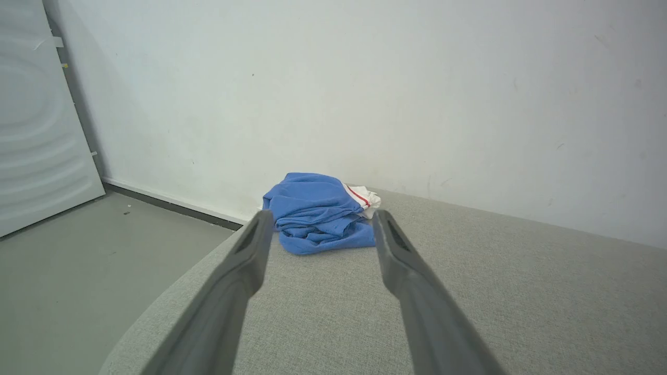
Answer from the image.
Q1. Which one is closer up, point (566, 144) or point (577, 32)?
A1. point (577, 32)

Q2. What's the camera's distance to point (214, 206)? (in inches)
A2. 41.3

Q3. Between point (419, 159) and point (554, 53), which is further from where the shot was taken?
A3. point (419, 159)

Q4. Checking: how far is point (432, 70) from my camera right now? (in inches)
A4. 21.5

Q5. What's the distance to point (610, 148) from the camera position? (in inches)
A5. 18.8

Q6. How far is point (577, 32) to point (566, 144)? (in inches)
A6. 8.2

